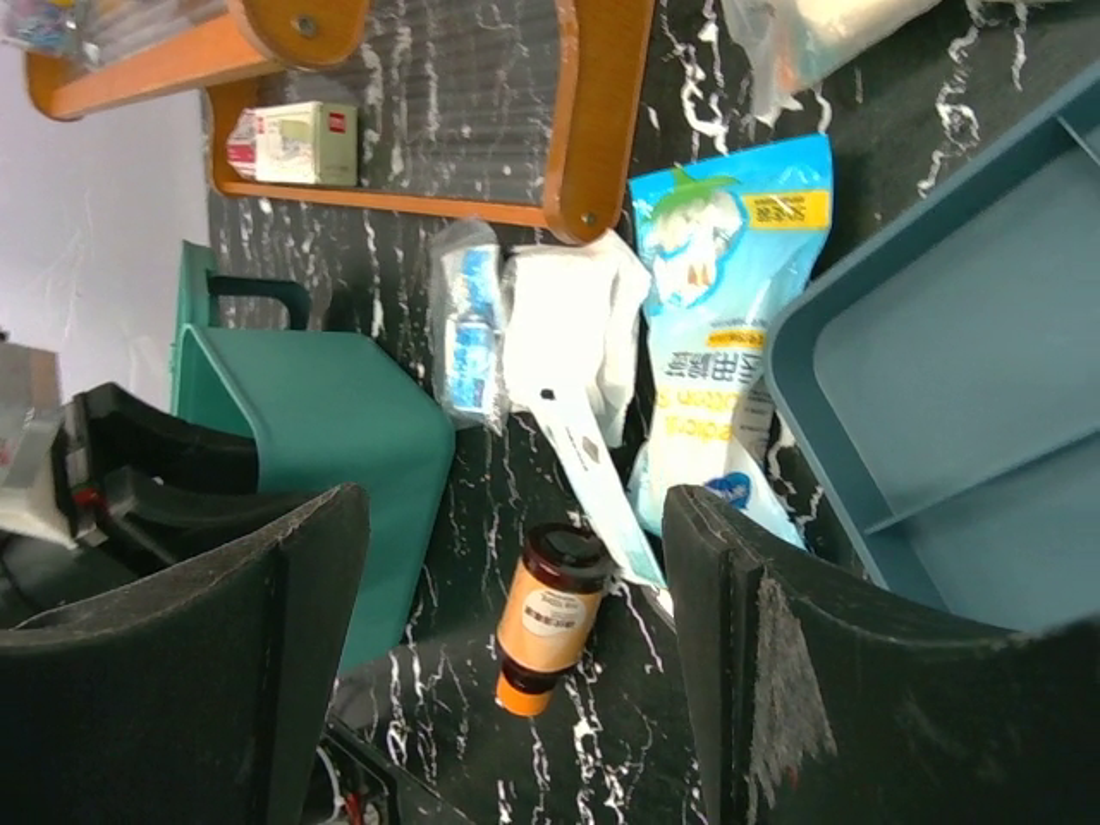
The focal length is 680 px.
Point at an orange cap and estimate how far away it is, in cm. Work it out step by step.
Location: (521, 703)
Endpoints: (496, 689), (545, 707)
Size in the image = sqrt((545 - 496)**2 + (707 - 689)**2) = 52 px
Real size ~ 2.7 cm
Depth = focal length * real size / size in the image = 680 * 2.7 / 52 = 35.3 cm
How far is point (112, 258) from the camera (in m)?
0.727
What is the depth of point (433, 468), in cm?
41.4
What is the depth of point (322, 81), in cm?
53.1
